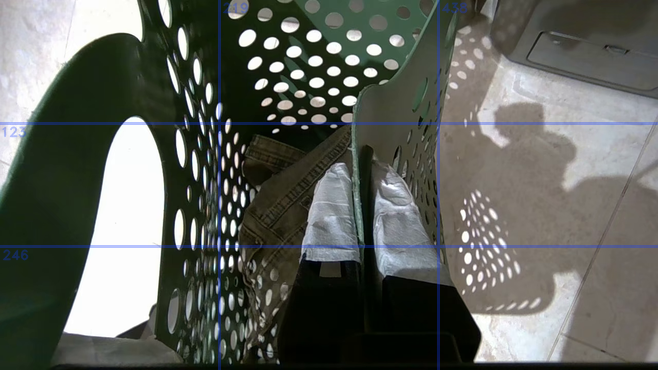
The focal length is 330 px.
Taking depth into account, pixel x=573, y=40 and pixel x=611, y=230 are 12.1 in apart.
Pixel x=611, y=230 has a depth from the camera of 19.9 in.
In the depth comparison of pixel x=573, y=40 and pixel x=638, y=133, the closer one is pixel x=573, y=40.
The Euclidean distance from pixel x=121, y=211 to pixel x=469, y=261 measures 34.0 in.
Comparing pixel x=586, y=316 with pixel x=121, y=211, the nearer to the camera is pixel x=586, y=316.
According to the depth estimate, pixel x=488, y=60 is 21.7 in from the camera.
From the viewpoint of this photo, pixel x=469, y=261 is 23.0 in away.
